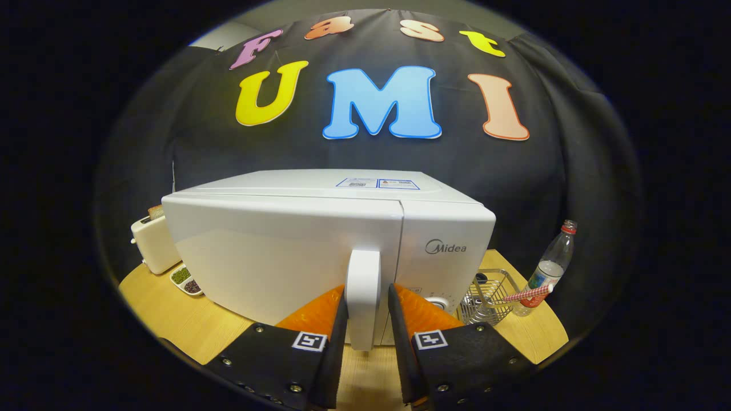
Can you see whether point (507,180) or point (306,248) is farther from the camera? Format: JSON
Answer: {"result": "point (507,180)"}
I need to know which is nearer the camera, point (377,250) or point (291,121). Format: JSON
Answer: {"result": "point (377,250)"}
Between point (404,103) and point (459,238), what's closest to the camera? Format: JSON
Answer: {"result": "point (459,238)"}
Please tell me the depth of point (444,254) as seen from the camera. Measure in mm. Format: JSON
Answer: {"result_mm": 114}
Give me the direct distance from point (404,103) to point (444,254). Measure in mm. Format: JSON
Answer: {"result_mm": 505}
